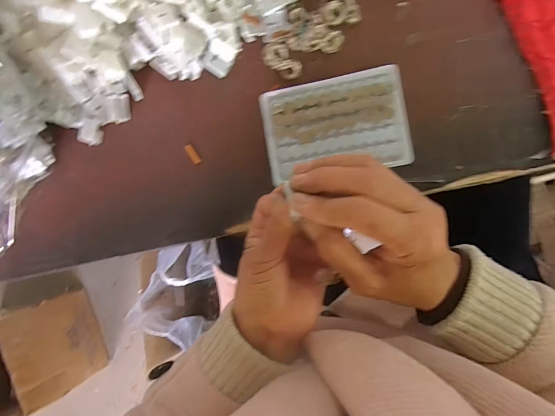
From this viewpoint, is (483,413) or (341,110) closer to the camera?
(483,413)

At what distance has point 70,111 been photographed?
0.374 m

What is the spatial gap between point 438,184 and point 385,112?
3.27 inches

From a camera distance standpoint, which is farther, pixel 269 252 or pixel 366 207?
pixel 269 252

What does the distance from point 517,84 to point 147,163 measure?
0.366 meters

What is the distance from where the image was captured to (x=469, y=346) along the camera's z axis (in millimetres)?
252

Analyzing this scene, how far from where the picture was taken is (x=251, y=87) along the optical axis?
0.361 metres

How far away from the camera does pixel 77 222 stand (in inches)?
15.40

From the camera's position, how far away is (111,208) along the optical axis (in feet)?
1.256

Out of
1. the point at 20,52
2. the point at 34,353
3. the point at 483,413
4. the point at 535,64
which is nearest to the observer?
the point at 483,413

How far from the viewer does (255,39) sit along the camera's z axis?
1.156 feet

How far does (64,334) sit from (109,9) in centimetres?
101.8

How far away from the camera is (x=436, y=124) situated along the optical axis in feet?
1.057

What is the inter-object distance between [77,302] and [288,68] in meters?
1.056

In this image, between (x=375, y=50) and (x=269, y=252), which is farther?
(x=375, y=50)

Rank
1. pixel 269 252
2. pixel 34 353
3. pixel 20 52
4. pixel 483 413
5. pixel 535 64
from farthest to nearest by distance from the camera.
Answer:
pixel 34 353 > pixel 20 52 > pixel 535 64 > pixel 269 252 > pixel 483 413

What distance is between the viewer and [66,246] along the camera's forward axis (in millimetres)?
391

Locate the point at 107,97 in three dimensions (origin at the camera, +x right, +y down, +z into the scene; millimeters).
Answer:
(-175, -114, 358)

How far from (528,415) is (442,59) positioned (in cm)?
28.5

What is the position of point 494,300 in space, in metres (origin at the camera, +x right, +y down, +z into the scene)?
(0.151, 0.064, 0.242)

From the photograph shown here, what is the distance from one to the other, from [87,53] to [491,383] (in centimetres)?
41.8

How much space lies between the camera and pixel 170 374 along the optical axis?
1.014 ft

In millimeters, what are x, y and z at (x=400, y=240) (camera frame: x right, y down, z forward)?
(72, 19, 205)
